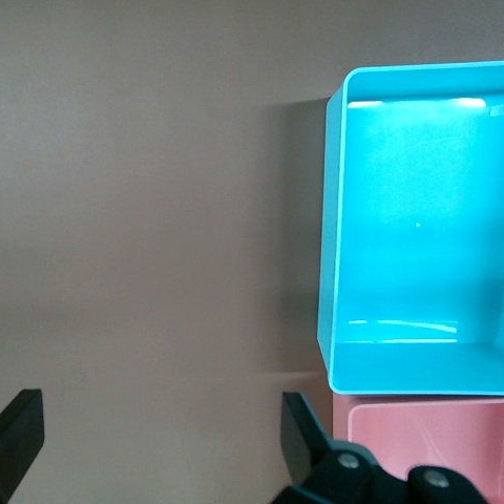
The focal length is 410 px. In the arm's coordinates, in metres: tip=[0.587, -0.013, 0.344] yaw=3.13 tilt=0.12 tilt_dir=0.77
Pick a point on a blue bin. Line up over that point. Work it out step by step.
Blue bin: at (422, 303)
Going straight down, the gripper lands at: (204, 247)
Error right in the image ≈ 0.268 m
Error up in the image ≈ -0.070 m
Image right, in the arm's axes = (cos(yaw), sin(yaw)) = (cos(3.13), sin(3.13)) = (-1.000, 0.012)
Image up, in the arm's axes = (-sin(yaw), cos(yaw)) = (-0.012, -1.000)
Move = error right · image right + error up · image up = 0.268 · (-1.000, 0.012) + (-0.070) · (-0.012, -1.000) = (-0.267, 0.073) m
Goal = tip + move = (0.587, -0.013) + (-0.267, 0.073) = (0.320, 0.060) m
Length of the move = √((-0.267)² + 0.073²) = 0.277 m
Lined up before moving (within 0.02 m)? 0.277 ≥ 0.02, so no
